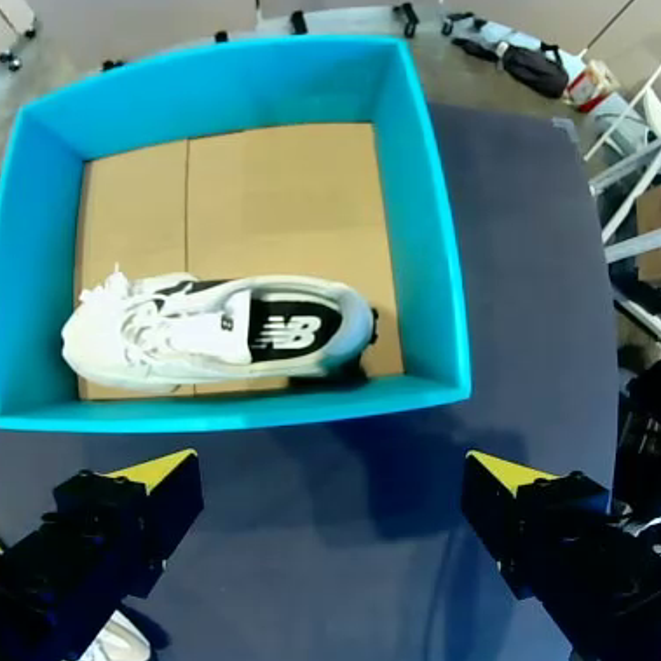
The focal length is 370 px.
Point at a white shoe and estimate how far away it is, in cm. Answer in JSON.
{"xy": [213, 333], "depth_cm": 25.2}
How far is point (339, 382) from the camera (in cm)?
33.7
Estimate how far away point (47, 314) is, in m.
0.290
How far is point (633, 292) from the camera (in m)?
1.042
